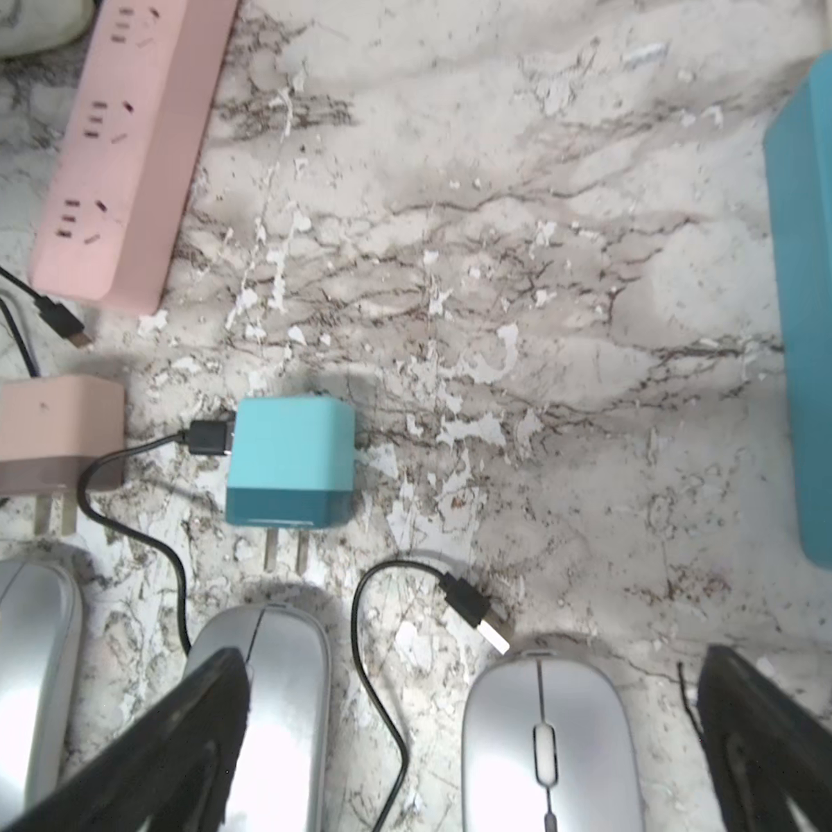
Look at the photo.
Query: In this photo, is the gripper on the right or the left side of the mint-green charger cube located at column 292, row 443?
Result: right
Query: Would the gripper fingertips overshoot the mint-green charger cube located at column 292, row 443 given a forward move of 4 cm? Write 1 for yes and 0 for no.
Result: 0
